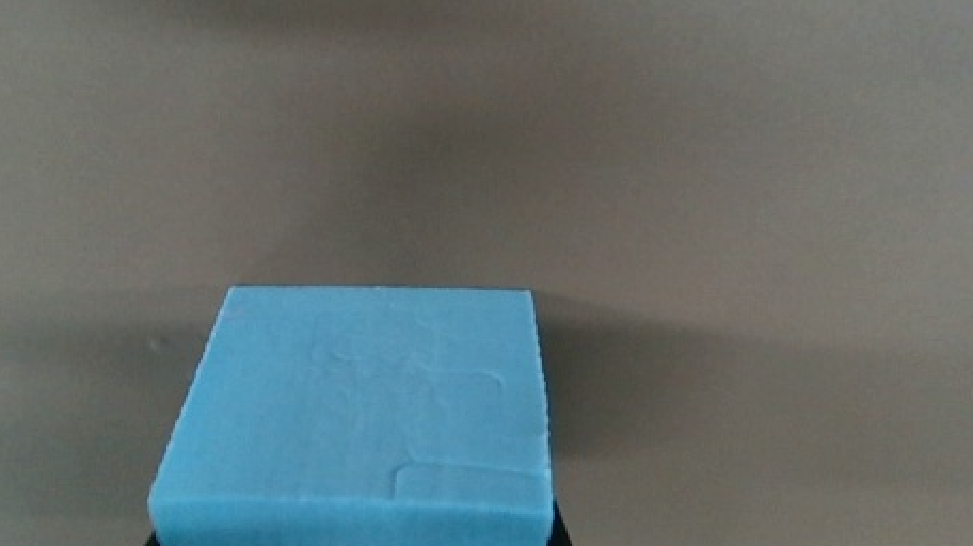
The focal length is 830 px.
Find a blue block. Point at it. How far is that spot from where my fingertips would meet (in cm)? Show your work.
Where the fingertips would meet: at (368, 520), depth ≈ 16.4 cm
Blue block: at (351, 502), depth ≈ 11.4 cm
Forward = object depth − fingertip depth = 11.4 − 16.4 = -5.0 cm
Right of the fingertips ≈ 0.1 cm
Down from the fingertips ≈ -2.1 cm
Total distance = √(forward² + right² + down²) = √((-5.0)² + 0.1² + (-2.1)²) = 5.4 cm
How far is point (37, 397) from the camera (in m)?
0.19
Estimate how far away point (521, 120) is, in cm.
15.3
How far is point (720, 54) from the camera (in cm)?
14.7
